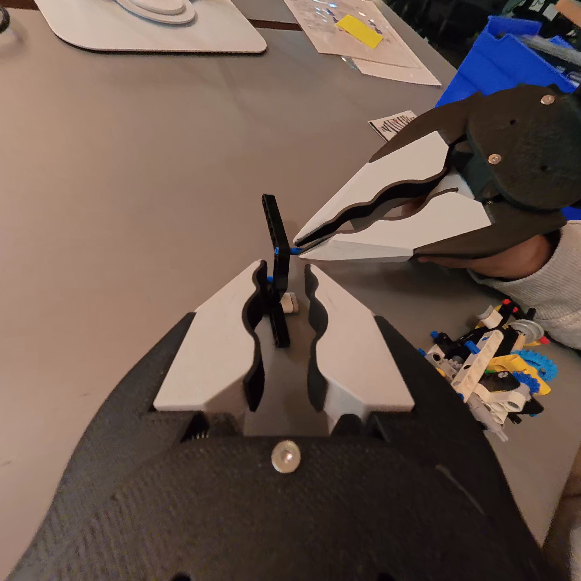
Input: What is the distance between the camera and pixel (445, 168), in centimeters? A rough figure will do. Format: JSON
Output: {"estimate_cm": 13}
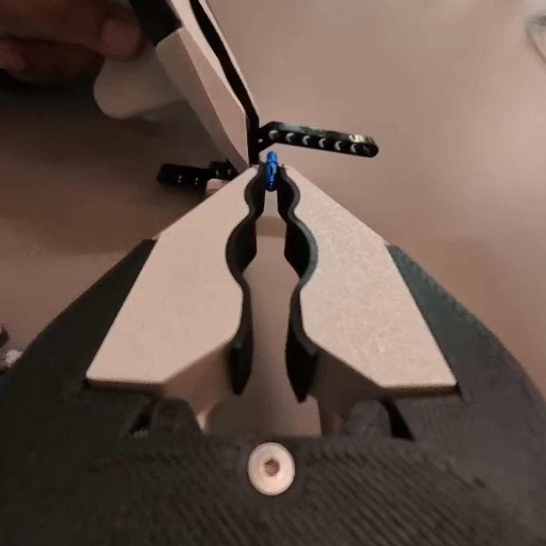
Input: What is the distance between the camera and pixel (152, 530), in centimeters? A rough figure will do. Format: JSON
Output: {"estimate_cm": 5}
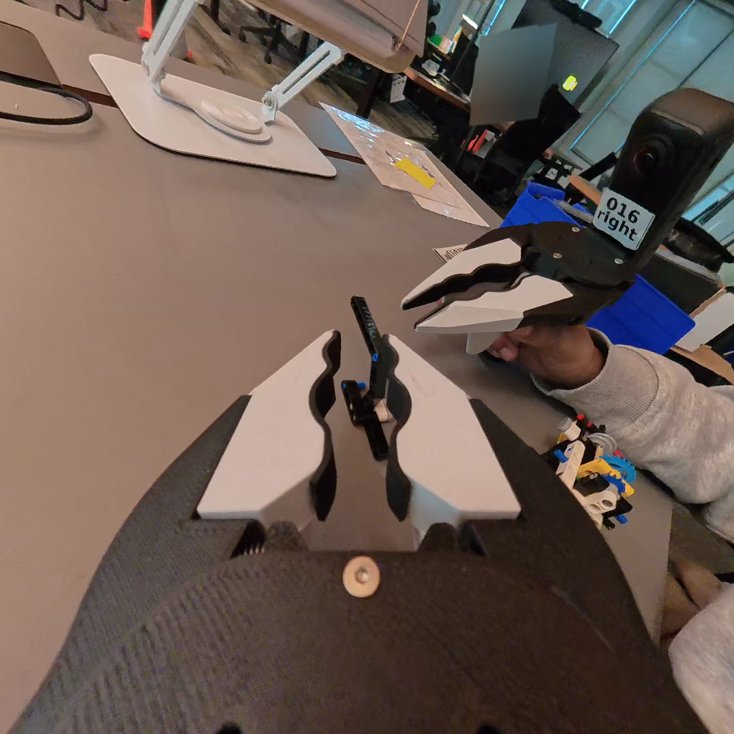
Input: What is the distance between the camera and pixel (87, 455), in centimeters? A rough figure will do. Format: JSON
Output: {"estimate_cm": 13}
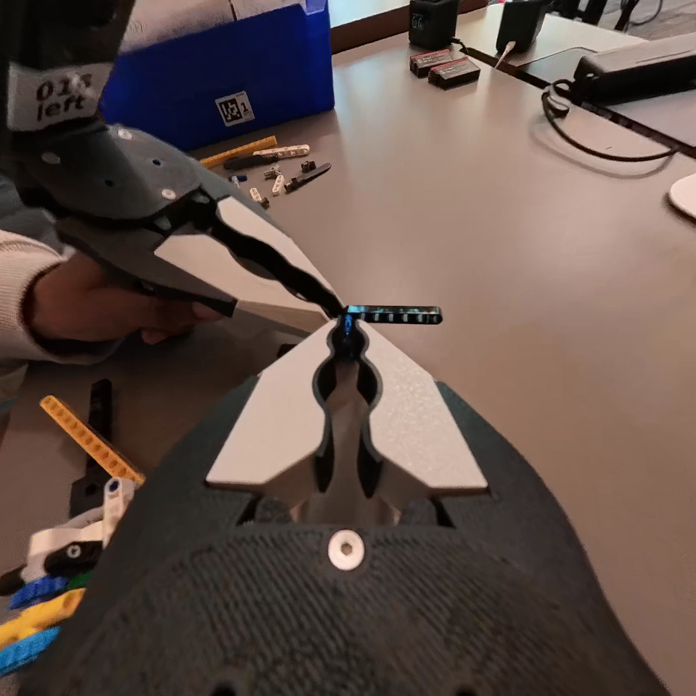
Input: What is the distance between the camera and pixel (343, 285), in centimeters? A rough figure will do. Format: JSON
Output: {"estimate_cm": 23}
